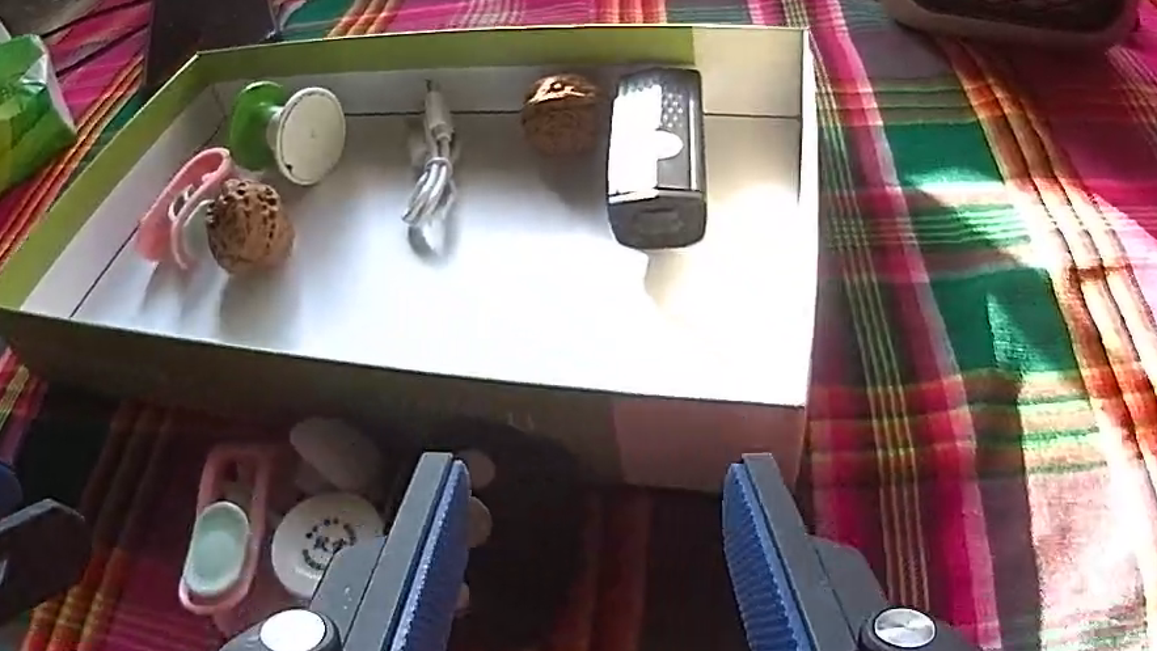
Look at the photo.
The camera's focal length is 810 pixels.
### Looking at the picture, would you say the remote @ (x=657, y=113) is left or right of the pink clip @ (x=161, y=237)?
right

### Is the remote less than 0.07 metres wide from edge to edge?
Yes

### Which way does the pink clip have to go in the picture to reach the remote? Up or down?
up

